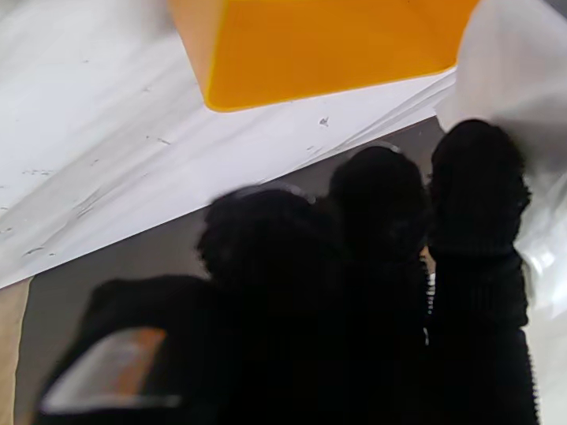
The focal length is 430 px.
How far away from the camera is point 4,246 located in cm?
41.5

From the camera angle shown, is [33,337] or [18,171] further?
[33,337]

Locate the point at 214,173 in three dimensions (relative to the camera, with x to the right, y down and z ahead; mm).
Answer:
(-63, -38, 442)

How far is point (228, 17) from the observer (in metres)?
0.220

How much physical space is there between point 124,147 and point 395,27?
20.4 centimetres

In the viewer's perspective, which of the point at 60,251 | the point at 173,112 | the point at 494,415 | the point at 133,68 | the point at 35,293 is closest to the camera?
the point at 494,415

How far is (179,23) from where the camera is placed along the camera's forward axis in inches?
7.52

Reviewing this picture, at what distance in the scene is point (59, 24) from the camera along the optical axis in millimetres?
209

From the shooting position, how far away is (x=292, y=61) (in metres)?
0.221

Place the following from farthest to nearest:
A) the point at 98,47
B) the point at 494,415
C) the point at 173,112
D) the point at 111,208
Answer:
the point at 111,208 → the point at 173,112 → the point at 98,47 → the point at 494,415

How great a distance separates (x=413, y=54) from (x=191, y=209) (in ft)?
1.086

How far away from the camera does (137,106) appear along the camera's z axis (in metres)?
0.287

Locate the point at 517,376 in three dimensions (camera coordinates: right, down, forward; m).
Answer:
(0.050, 0.036, 0.085)

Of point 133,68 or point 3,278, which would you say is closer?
point 133,68

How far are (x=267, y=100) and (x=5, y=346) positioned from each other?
45.1cm

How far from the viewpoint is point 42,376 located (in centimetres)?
49.5

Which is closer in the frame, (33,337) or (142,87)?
(142,87)

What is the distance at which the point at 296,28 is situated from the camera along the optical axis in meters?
0.231

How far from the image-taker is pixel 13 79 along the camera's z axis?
0.758ft

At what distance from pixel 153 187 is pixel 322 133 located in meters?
0.169

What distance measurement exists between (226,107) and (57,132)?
0.452ft

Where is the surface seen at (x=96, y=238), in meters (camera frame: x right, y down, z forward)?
(-0.185, 0.027, 0.483)

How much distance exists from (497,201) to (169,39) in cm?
20.5
